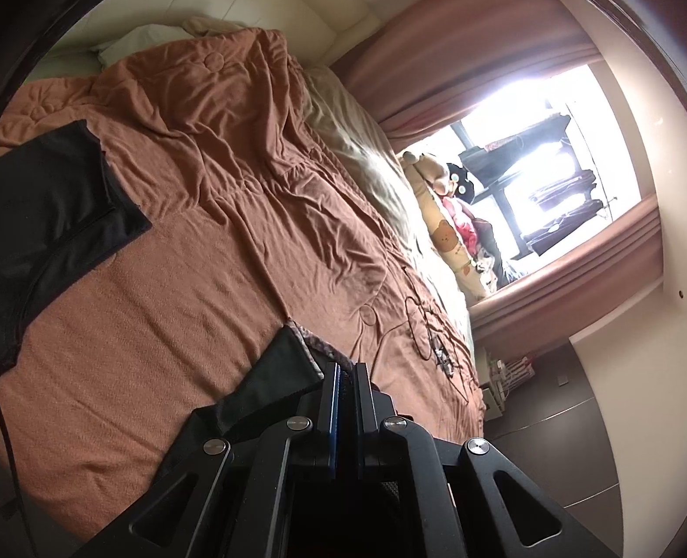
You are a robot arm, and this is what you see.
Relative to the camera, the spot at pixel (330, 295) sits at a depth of 55.9 centimeters.
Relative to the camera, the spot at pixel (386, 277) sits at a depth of 75.0 centimeters.
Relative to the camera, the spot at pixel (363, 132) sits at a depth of 114.3 centimeters.
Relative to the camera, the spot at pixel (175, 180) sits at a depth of 34.8 centimeters.
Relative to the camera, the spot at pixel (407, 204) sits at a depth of 117.1 centimeters.
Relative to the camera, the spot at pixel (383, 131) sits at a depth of 138.2 centimeters.
